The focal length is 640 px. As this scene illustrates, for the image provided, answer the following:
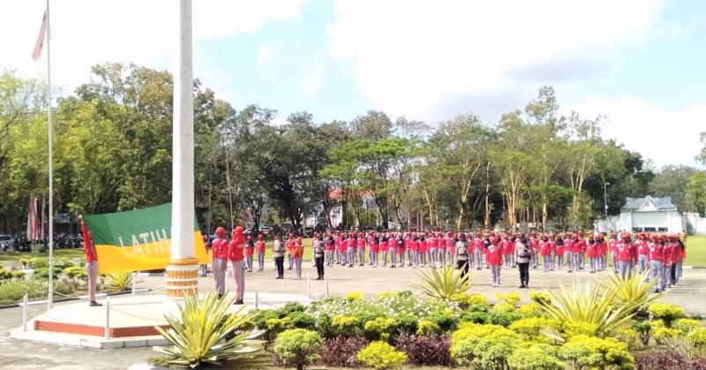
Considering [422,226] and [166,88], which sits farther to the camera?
[422,226]

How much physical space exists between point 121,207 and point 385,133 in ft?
86.6

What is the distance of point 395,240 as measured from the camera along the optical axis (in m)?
31.9

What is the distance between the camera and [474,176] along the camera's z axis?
208ft

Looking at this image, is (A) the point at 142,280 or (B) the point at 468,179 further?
(B) the point at 468,179

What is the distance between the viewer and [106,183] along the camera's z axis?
53.3m

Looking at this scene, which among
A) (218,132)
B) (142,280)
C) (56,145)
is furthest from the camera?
(218,132)

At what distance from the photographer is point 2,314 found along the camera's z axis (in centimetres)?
1612

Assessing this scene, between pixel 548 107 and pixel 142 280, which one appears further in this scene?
pixel 548 107

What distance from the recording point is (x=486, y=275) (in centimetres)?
2639

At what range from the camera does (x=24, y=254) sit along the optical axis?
47.3m

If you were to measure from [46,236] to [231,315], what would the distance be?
57232mm

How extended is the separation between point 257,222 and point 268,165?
21.4 feet

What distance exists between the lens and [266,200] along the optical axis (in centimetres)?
6750

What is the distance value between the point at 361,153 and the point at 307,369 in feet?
155

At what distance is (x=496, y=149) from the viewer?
59.2 m

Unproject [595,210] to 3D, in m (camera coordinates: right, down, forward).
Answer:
(30.14, 3.18, 79.75)

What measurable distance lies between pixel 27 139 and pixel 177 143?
147 feet

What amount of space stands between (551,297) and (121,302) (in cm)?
950

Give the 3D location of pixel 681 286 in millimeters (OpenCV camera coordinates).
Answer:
(10586, 3268, 20641)

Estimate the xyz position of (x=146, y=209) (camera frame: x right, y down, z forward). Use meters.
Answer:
(-4.45, 0.53, 13.85)

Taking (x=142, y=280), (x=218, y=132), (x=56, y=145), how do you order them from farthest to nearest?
1. (x=218, y=132)
2. (x=56, y=145)
3. (x=142, y=280)

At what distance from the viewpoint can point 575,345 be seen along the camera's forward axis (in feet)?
26.0
